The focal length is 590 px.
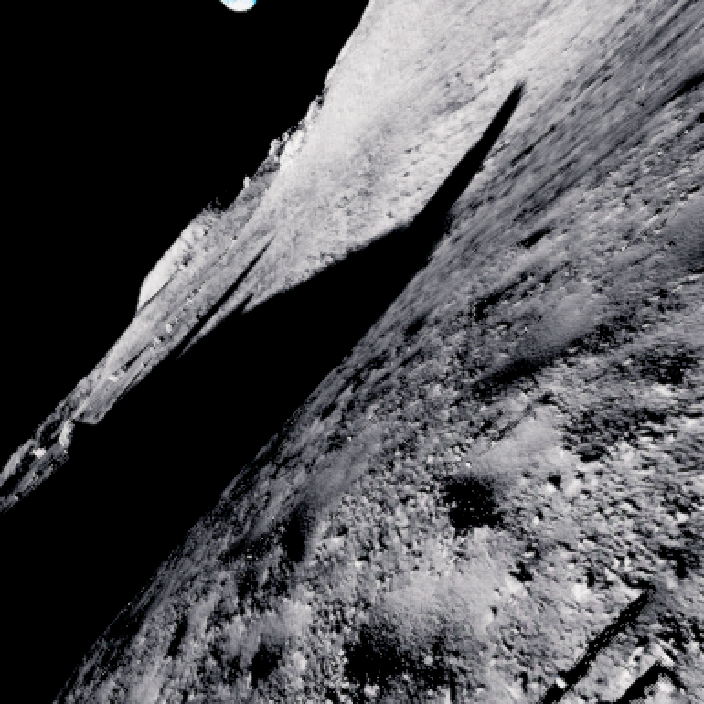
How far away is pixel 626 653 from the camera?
2.10 metres

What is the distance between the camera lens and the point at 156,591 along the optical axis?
886 centimetres

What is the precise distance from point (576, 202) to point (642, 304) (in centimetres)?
324

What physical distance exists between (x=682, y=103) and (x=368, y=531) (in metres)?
4.96

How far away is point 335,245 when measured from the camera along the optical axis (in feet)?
145

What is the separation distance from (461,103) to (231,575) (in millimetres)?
38535

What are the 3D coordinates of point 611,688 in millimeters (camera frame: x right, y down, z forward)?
(858, 1132, 2053)

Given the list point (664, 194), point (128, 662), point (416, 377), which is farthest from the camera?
point (128, 662)

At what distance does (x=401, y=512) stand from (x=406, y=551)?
16.5 inches

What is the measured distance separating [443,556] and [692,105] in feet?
15.7

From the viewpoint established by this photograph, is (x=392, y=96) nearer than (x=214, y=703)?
No

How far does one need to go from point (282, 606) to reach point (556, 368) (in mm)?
2732

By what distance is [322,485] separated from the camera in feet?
19.5

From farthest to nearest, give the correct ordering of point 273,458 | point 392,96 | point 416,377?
point 392,96 > point 273,458 > point 416,377

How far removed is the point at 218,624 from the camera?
17.3 feet

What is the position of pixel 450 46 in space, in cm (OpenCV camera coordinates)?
(782, -2510, 5035)

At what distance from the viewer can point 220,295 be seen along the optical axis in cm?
7813

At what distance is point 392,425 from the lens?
18.6ft

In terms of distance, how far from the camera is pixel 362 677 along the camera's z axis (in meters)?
3.12

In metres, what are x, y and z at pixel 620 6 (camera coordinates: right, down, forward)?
(9.58, -12.52, 23.02)

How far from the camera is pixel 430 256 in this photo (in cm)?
2007

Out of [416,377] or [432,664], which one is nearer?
[432,664]

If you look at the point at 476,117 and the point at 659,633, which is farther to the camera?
the point at 476,117
